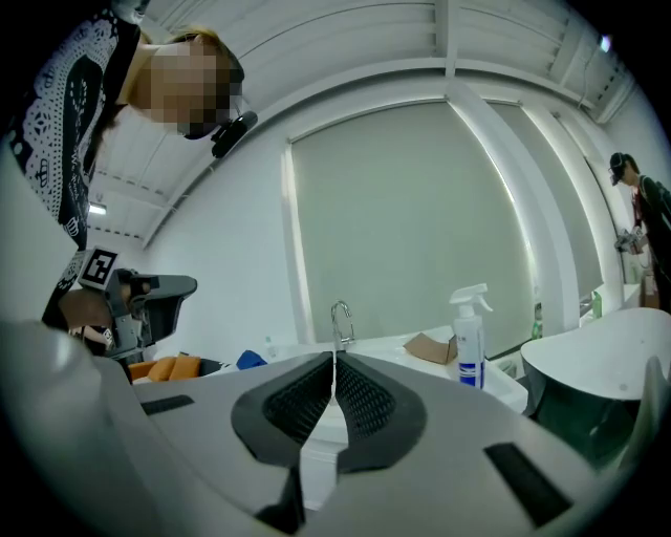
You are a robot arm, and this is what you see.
From the camera's point of view, which is nearer: the point at (201, 232) or the point at (446, 165)?
Answer: point at (446, 165)
Estimate the camera's range to the point at (323, 316). (Unit: millimetres) Leave out the unit.
Answer: 965
What's the depth to the point at (406, 144)? (Unit: millimetres) Leave out the unit.
Answer: 895
Checking: how far is the point at (222, 309) from my camera right now? (Unit: millimetres) Leave out the unit.
Answer: 1038
